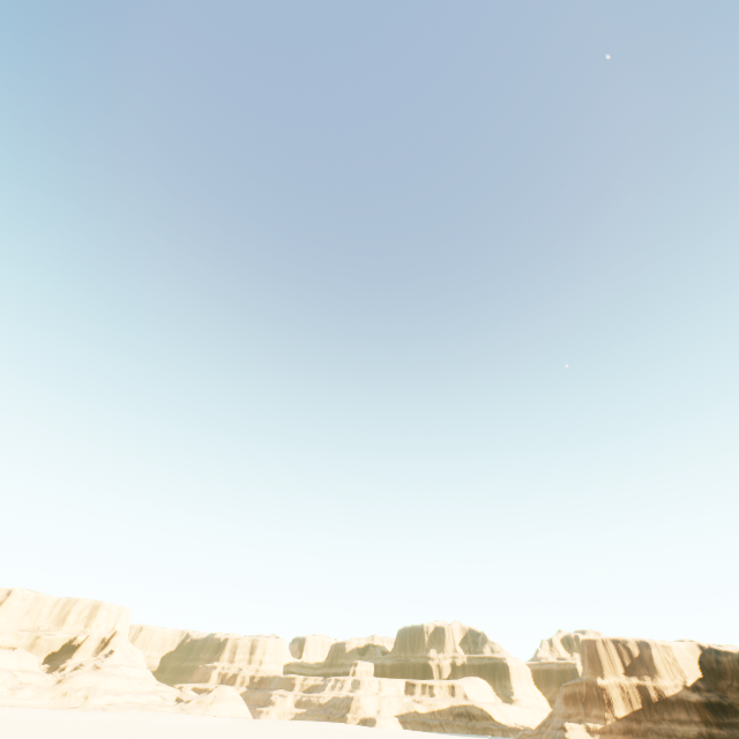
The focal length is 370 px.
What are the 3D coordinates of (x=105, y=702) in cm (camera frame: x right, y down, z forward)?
(-4985, 6294, 6981)

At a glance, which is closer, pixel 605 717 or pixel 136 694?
pixel 605 717

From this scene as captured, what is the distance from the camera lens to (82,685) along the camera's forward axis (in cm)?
7162

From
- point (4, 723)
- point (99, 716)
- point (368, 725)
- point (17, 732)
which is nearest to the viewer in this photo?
point (17, 732)

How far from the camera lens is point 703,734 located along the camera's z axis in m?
54.2

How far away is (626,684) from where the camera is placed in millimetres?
62156

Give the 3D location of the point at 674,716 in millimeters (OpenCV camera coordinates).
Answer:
(47217, 53644, 57125)

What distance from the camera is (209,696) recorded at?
7750cm

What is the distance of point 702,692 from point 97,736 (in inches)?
3360

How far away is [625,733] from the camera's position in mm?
57219

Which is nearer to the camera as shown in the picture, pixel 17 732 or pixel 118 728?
pixel 17 732

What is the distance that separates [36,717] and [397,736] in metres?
52.6

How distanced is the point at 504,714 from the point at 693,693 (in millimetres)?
35525

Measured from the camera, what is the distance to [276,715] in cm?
7894

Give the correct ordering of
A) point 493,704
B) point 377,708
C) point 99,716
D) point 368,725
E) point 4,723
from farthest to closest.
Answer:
1. point 493,704
2. point 377,708
3. point 368,725
4. point 99,716
5. point 4,723

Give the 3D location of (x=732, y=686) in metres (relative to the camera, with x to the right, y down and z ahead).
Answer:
(59.46, 51.90, 60.50)

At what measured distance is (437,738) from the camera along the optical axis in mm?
60469

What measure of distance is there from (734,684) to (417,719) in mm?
54207

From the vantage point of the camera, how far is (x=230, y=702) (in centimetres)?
7750

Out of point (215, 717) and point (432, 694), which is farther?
point (432, 694)

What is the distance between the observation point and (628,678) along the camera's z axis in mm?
62781

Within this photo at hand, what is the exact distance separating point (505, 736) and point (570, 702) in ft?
53.5

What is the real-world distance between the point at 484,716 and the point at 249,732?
47204mm
